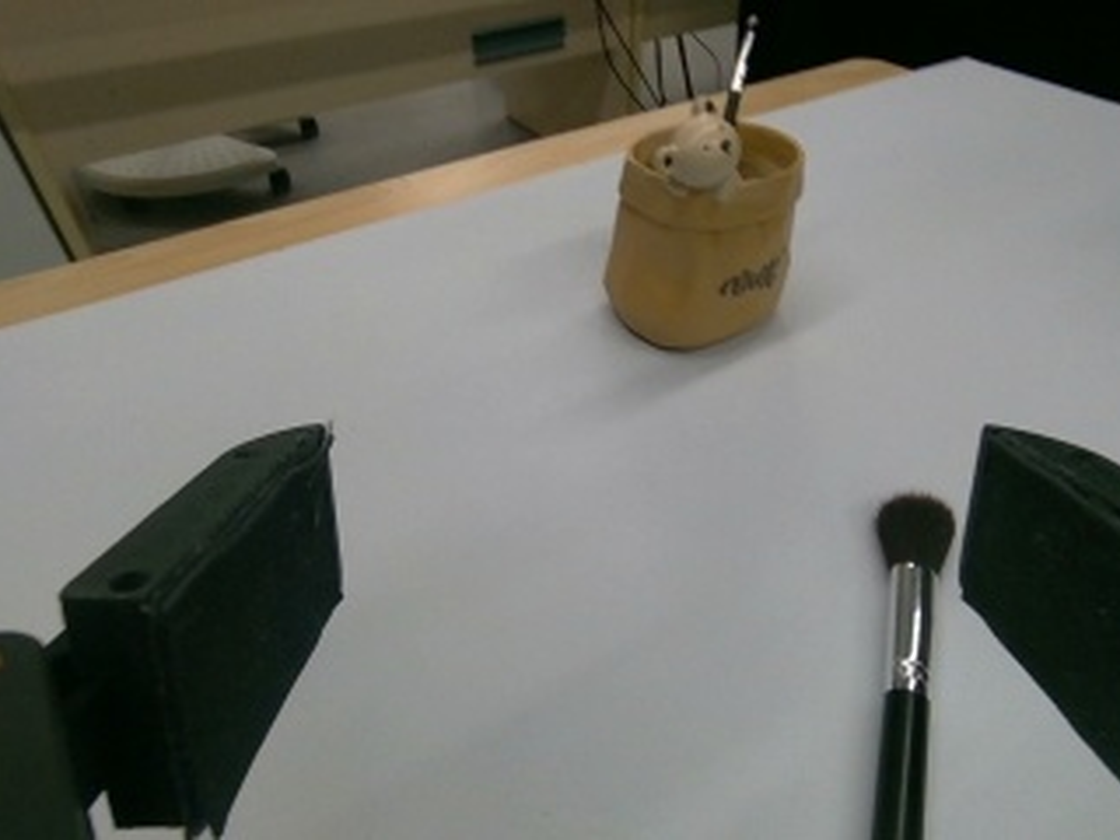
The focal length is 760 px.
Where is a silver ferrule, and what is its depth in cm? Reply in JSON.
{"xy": [911, 582], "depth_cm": 23.6}
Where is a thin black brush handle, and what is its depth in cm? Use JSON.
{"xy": [908, 708], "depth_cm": 20.6}
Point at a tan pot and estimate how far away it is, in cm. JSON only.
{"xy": [701, 253], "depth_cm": 31.1}
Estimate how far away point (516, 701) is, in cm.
22.0
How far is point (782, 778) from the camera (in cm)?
20.1
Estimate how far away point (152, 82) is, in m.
1.240
